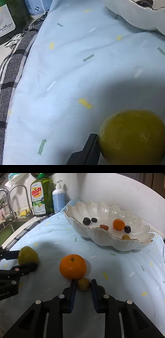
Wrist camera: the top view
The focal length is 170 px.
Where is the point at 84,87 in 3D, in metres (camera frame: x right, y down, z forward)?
(0.002, 0.005, 0.175)

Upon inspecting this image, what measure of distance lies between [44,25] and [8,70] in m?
0.104

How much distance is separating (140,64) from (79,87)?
0.071 metres

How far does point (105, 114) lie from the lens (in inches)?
5.90

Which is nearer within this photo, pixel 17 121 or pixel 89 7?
pixel 17 121

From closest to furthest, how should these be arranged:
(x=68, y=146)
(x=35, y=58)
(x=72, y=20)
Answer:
1. (x=68, y=146)
2. (x=35, y=58)
3. (x=72, y=20)

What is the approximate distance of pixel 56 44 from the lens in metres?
0.239

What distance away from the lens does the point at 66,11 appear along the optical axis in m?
0.309

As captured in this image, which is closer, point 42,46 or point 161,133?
point 161,133

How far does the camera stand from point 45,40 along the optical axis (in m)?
0.252

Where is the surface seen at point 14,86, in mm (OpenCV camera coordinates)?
(-90, 4, 207)

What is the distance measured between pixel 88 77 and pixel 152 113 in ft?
0.305

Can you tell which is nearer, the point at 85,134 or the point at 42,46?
the point at 85,134

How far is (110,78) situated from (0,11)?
0.240m

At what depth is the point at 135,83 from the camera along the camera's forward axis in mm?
163

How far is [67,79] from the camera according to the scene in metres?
0.189

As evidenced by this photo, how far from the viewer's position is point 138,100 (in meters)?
0.151

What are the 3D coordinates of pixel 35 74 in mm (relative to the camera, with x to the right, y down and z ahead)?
(-59, -10, 206)

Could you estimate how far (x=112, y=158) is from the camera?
0.094 m

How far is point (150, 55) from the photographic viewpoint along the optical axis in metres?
0.185

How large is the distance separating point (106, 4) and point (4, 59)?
174mm

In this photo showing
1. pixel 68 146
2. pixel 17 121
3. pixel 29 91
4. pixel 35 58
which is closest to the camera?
pixel 68 146

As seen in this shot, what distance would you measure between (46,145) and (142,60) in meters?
0.136
